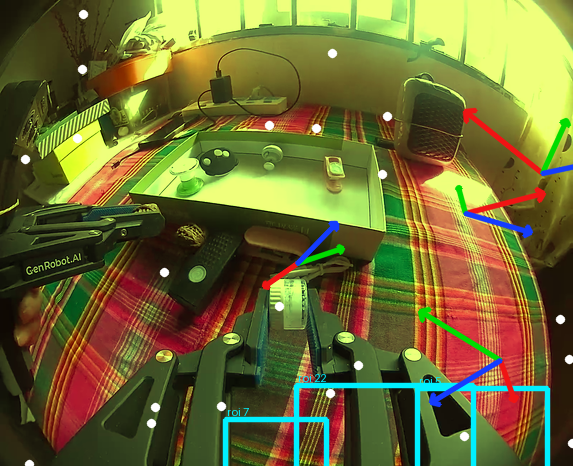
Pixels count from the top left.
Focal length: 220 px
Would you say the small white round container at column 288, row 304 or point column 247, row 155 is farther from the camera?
Point column 247, row 155 is farther.
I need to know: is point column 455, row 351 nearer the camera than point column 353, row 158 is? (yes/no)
yes
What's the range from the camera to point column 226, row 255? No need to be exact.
Somewhere near 15 centimeters.
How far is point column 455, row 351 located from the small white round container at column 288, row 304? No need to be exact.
That's roughly 14 centimeters.
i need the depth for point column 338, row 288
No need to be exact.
16 centimeters.
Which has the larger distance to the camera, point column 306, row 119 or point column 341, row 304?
Farther: point column 306, row 119
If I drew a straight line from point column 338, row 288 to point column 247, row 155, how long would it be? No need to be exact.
Close to 21 centimeters.
